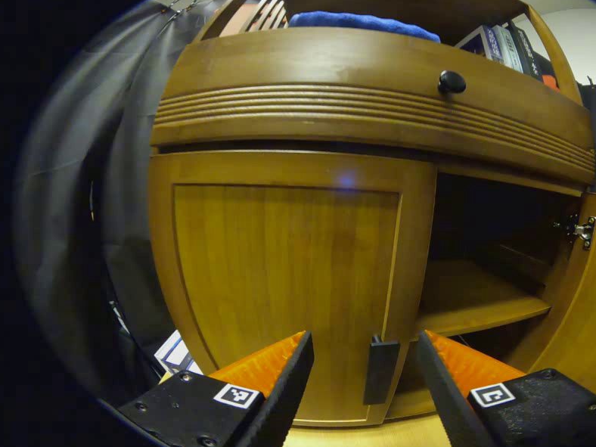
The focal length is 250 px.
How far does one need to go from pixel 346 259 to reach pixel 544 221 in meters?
0.343

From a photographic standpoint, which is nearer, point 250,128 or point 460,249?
point 250,128

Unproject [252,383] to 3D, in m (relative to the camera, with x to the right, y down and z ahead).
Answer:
(-0.027, 0.079, 0.085)

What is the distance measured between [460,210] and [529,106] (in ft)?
1.160

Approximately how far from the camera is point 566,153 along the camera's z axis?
131 mm

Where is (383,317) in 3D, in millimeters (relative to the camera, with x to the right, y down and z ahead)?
(83, 112, 221)

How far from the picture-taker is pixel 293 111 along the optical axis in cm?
17.5

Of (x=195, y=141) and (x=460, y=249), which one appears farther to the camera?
(x=460, y=249)

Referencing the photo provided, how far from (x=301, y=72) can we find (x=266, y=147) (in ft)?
0.258

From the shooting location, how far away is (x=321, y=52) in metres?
0.158

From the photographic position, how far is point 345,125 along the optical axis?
17.2 centimetres

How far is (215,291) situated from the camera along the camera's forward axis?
0.228 metres

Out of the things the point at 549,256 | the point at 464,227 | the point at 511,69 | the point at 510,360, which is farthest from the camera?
the point at 464,227

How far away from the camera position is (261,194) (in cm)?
19.9

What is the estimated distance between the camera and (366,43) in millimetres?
149

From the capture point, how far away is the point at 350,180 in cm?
18.5

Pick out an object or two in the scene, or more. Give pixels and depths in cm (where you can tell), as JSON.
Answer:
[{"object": "blue cloth", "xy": [364, 23]}, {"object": "inner shelf", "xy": [480, 299], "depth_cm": 27.2}, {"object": "dark knob", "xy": [451, 82], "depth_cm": 13.7}]

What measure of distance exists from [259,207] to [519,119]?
0.269 m
